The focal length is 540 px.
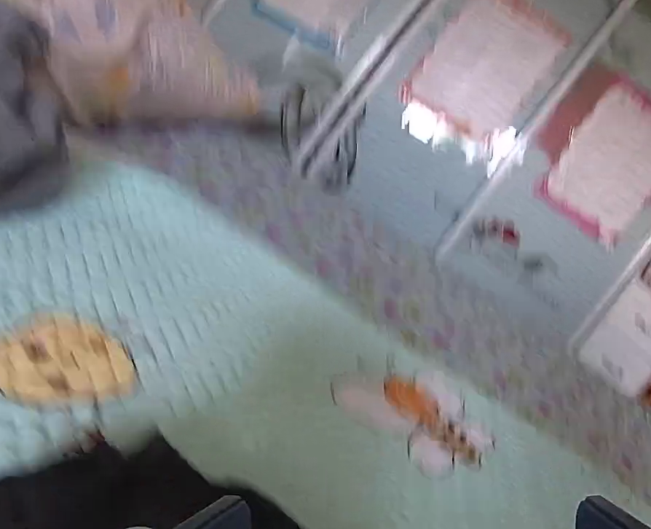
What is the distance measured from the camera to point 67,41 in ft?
1.74

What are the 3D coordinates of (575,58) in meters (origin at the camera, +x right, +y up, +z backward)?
(0.965, 0.888, -1.958)

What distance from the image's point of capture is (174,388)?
306mm

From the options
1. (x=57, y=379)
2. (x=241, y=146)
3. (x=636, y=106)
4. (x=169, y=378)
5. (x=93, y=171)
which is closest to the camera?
(x=57, y=379)

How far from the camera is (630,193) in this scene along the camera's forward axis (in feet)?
6.59

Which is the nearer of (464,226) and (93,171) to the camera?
(93,171)

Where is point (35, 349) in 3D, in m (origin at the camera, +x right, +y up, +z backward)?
(-0.159, -0.038, -0.264)

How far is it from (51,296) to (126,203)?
21.4 centimetres

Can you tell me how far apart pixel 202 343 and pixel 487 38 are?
2.05 meters

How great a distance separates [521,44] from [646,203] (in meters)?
0.84

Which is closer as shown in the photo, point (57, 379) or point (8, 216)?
point (57, 379)

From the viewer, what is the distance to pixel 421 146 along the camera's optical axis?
84.54 inches

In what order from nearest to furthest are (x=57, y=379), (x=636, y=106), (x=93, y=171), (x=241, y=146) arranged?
(x=57, y=379) < (x=93, y=171) < (x=241, y=146) < (x=636, y=106)

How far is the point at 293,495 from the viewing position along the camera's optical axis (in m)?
0.28

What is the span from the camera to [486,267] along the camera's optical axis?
2179 millimetres

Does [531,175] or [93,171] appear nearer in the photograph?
[93,171]

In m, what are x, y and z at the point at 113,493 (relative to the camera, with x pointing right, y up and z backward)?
(-0.096, -0.093, -0.209)

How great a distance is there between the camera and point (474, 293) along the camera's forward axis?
1.19 meters

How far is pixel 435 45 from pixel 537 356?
1513mm

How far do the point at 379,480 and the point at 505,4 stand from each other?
2.15 meters

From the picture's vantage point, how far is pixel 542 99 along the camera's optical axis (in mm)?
2017

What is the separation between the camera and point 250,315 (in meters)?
0.45

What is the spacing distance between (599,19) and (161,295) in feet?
7.25
